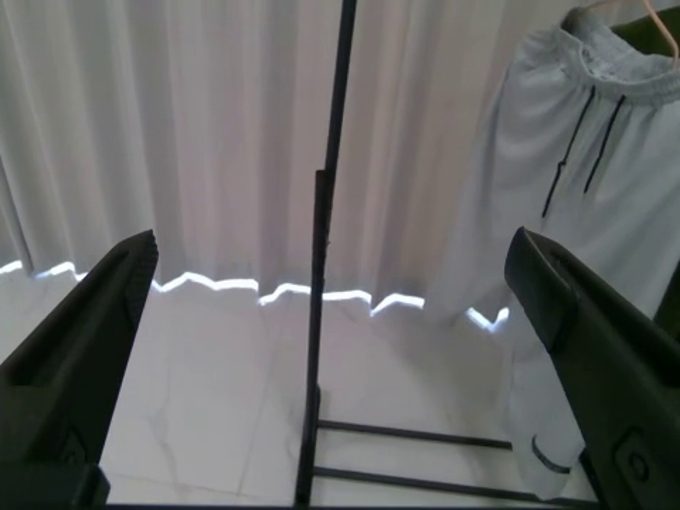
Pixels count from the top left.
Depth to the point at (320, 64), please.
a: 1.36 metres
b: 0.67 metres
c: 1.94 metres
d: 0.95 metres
a
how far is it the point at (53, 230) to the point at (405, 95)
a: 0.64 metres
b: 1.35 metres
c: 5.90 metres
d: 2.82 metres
b
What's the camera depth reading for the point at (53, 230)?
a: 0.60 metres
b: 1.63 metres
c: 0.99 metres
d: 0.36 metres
b
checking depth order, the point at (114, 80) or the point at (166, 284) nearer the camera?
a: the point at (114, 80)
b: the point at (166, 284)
a
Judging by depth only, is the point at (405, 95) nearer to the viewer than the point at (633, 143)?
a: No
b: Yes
a
